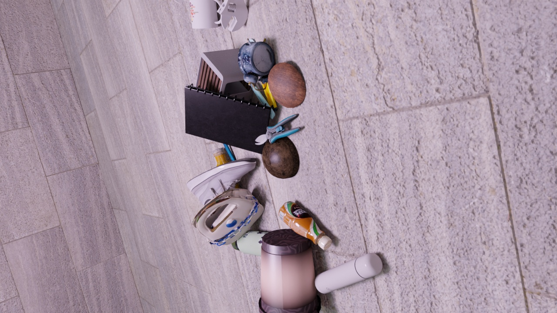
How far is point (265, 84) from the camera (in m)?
1.049
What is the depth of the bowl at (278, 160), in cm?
107.0
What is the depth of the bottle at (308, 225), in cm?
104.4
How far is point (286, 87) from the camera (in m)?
0.955
